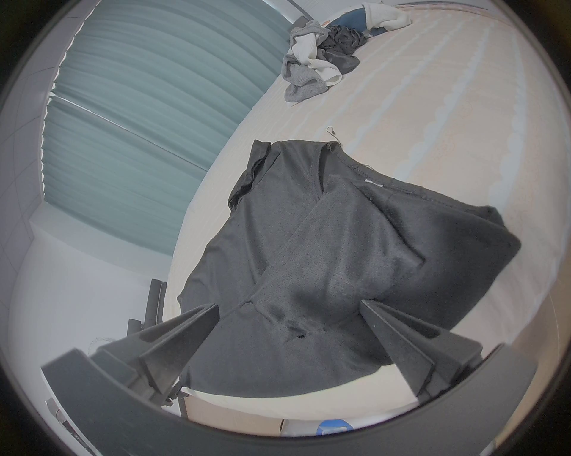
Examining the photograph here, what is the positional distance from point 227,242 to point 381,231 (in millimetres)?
272

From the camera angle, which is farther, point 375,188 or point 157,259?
point 157,259

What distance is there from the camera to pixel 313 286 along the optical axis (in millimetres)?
105

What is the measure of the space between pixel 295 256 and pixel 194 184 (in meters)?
1.849

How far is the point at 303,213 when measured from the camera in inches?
6.73

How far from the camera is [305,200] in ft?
0.578

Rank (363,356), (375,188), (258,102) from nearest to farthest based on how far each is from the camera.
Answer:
(363,356)
(375,188)
(258,102)

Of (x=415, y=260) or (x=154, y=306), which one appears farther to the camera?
(x=154, y=306)

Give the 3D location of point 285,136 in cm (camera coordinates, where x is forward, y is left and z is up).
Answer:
(30.5, -0.1, 19.6)

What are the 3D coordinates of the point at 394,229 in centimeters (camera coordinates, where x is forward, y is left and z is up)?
(9.2, -7.6, -0.2)

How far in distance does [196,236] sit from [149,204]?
1.653m

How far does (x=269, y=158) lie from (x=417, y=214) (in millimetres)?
267

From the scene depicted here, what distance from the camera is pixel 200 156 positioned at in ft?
4.565

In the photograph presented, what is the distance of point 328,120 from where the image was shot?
0.711 ft

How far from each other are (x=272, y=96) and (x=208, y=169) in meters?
1.146

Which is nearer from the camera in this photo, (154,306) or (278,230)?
(278,230)

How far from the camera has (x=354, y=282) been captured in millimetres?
94

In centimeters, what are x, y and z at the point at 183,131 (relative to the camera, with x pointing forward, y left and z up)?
(117.3, 98.0, 92.1)

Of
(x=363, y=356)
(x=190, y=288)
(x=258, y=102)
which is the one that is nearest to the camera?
(x=363, y=356)

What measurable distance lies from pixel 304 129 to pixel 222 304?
0.344 meters

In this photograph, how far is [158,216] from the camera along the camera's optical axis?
5.489ft

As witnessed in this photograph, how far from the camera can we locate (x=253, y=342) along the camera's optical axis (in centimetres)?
15.4

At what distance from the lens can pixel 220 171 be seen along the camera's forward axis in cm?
71.7
